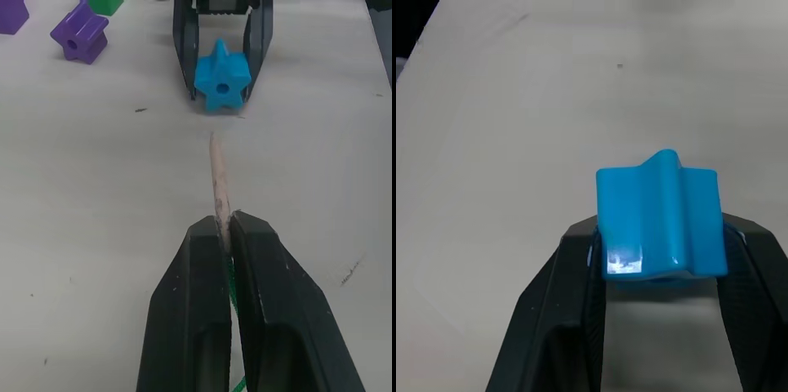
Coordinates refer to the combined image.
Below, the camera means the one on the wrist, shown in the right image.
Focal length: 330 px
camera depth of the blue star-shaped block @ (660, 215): 7.5 cm.
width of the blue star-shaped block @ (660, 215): 3.1 cm.
